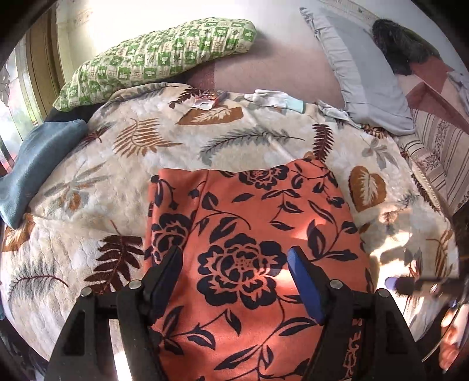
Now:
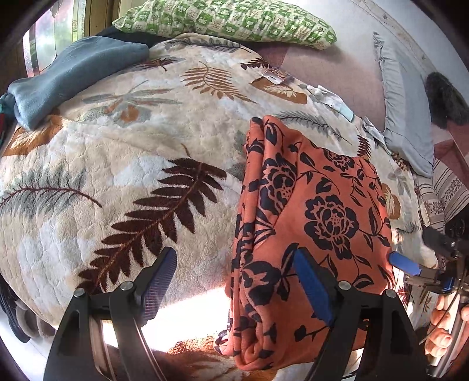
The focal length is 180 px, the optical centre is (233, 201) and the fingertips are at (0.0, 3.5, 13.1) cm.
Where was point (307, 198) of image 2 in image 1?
[199, 252]
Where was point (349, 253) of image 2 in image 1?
[272, 296]
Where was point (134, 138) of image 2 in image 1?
[74, 228]
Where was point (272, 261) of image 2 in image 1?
[156, 326]
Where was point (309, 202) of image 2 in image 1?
[202, 256]
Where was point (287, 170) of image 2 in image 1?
[175, 228]
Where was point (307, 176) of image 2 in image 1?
[200, 226]
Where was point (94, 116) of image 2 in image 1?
[52, 210]
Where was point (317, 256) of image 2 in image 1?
[208, 315]
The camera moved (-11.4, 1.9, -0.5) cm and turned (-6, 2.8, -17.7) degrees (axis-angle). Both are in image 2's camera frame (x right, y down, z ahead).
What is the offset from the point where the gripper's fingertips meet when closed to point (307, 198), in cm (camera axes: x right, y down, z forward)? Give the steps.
Same point in image 1: (199, 252)
Lens distortion: small
Corrected for the turn = (199, 252) rotated by (6, -2.8, 17.7) degrees = (180, 219)
Disparity in x = 180 − 307 = -127 px
Pixels from centre = 180 − 233 = -53 px
Depth = (focal length × move right − pixels from centre × move ahead) / disparity = (180 × (-11.4) − (-53) × (-0.5)) / (-127) = (-2052 − 26.5) / (-127) = -2078.5 / (-127) = 16.4 cm
Right of the camera ≈ 7.2 cm
Down from the camera ≈ -0.3 cm
Offset = (right, down, depth) − fingertips = (7.2, -0.3, 16.4) − (0.0, 3.5, 13.1) = (7.2, -3.8, 3.3) cm
Between the fingers? no
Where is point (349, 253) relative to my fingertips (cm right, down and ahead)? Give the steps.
Same point in image 1: (272, 296)
Lens distortion: too large to triangulate
Estimated depth ≈ 14.6 cm
Right of the camera ≈ 11.4 cm
Down from the camera ≈ 5.1 cm
Offset = (right, down, depth) − fingertips = (11.4, 5.1, 14.6) − (0.0, 3.5, 13.1) = (11.4, 1.6, 1.5) cm
Between the fingers? no
